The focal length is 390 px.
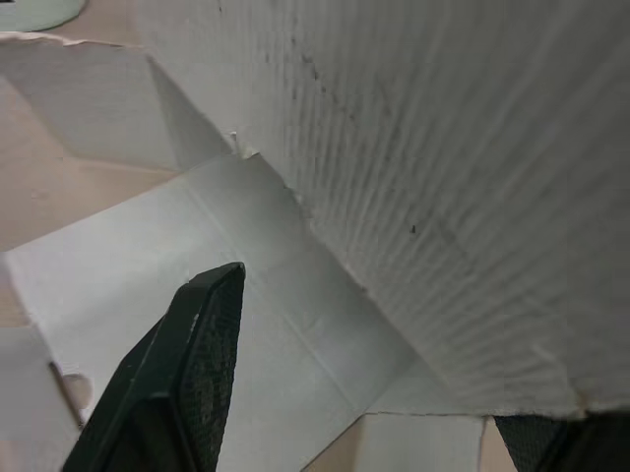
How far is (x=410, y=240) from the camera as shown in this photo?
66mm

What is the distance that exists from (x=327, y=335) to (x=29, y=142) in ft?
0.623

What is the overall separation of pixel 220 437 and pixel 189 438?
0.017m

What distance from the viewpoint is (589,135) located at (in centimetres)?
4.0

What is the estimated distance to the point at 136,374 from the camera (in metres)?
0.061

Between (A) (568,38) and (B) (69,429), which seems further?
(B) (69,429)

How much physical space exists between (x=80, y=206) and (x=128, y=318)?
0.067 m

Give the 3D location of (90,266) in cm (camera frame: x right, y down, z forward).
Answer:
(-10.4, 1.4, 17.7)

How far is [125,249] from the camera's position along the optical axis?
0.183m

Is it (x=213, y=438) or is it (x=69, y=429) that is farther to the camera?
(x=69, y=429)

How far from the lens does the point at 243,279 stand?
0.325 feet

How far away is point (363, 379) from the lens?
6.60 inches

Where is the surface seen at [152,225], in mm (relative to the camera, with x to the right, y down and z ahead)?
(-81, -5, 191)

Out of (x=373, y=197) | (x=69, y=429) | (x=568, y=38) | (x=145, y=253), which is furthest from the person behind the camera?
(x=145, y=253)

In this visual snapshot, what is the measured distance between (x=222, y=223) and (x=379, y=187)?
144 mm

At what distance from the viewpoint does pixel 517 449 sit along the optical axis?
0.238 feet

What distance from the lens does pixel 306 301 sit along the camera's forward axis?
18.2 cm

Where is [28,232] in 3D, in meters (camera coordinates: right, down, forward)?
(-0.137, -0.002, 0.182)

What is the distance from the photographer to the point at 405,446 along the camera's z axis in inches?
6.13

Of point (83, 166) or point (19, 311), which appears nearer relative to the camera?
point (19, 311)

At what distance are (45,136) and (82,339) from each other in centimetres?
12.1

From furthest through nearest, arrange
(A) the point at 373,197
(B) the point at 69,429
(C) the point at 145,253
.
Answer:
(C) the point at 145,253 > (B) the point at 69,429 > (A) the point at 373,197

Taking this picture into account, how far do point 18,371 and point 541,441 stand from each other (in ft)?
0.592
